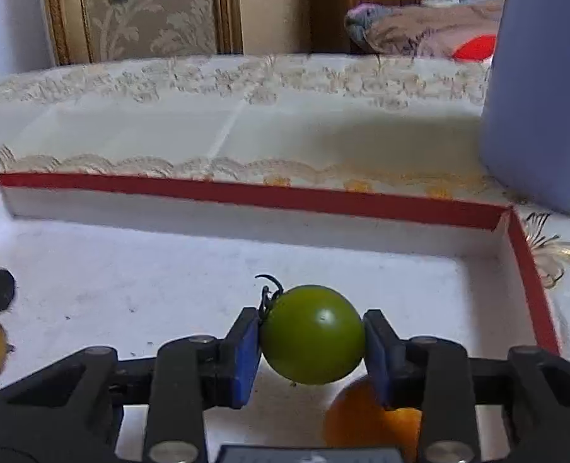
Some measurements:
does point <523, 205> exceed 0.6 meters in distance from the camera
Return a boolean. false
